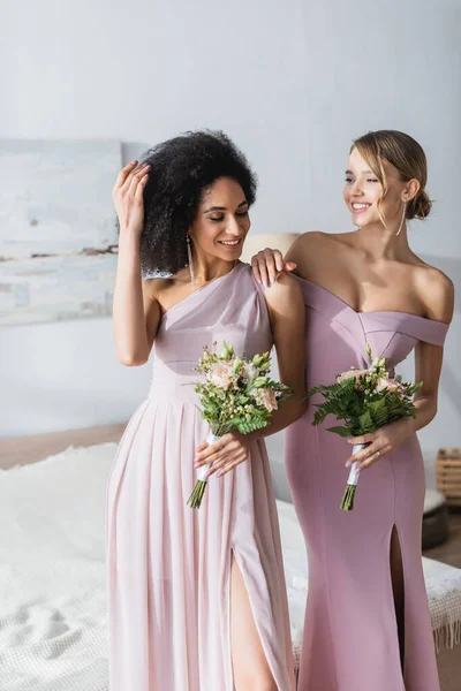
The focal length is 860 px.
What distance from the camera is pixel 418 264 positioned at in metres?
2.38

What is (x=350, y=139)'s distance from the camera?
5.41 meters

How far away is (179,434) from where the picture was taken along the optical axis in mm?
2098

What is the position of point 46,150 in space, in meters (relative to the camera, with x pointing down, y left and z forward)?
(-1.07, 1.00, 4.70)

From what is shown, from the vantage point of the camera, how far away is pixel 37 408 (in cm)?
481

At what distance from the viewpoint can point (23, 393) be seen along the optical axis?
188 inches

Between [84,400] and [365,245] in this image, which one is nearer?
[365,245]

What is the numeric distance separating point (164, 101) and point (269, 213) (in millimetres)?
919

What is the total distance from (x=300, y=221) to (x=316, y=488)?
10.7 feet

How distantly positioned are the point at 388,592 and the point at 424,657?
23 centimetres

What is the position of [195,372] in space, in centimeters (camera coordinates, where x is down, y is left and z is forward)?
(7, 9, 212)

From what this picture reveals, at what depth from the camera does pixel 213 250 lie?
2.14 meters

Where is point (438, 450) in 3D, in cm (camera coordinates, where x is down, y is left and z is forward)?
(71, -141, 582)

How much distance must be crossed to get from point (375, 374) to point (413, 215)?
58 centimetres

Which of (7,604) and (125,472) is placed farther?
(7,604)

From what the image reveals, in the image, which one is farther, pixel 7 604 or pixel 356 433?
pixel 7 604

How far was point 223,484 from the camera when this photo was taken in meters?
2.07

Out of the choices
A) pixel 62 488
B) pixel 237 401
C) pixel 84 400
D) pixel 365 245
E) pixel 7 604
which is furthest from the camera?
pixel 84 400

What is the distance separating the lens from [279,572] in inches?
81.6

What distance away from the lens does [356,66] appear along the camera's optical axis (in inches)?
212

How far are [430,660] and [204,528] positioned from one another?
0.78 meters

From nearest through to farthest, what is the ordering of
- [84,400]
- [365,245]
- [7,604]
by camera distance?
[365,245] → [7,604] → [84,400]

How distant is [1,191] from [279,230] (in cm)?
170
